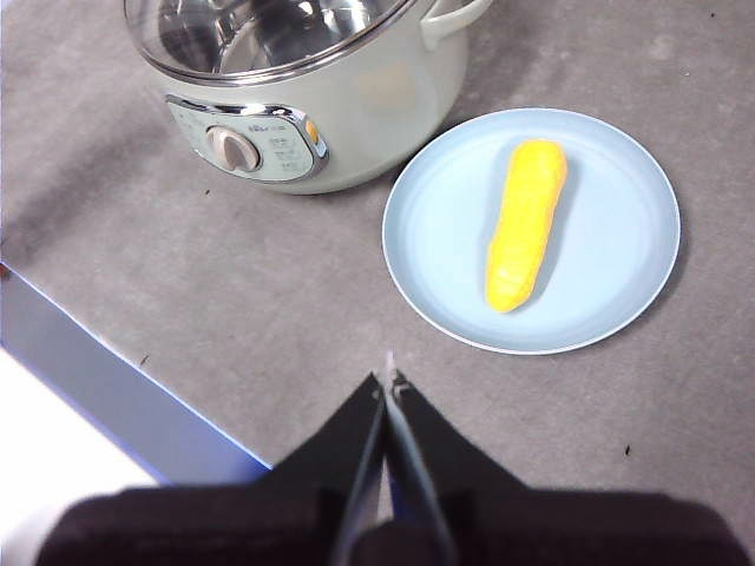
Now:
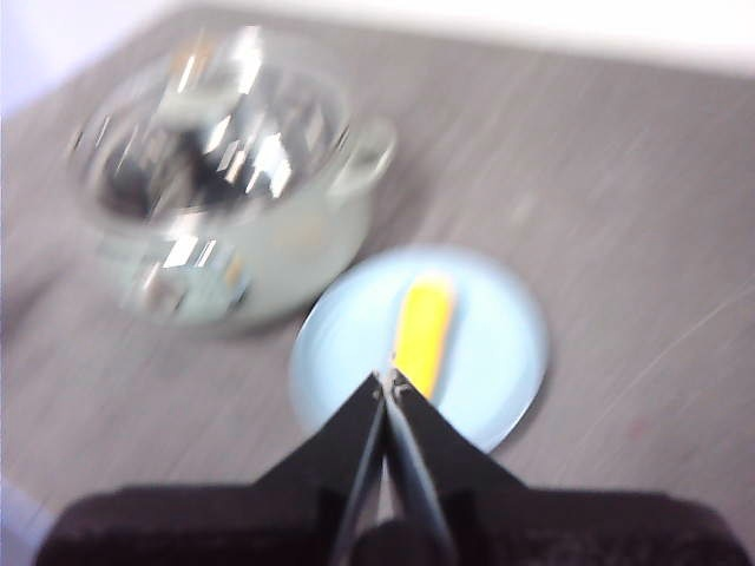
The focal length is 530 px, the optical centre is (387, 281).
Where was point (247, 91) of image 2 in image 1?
out of view
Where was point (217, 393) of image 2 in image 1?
[303, 263]
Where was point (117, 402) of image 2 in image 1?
[205, 268]
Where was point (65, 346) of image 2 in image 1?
[150, 208]
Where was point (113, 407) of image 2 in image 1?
[202, 272]
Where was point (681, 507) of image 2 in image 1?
on the gripper
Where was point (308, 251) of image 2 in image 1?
[399, 106]
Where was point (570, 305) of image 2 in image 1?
[717, 174]
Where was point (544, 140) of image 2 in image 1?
out of view
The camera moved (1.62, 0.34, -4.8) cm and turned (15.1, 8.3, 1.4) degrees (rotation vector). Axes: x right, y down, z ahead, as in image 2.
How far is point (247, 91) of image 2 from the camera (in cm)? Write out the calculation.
In image 1: out of view, so can't triangulate
Estimated depth ~ 51.9 cm
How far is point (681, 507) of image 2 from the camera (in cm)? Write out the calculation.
In image 1: it moves with the camera, so can't triangulate
Estimated depth ~ 5.7 cm
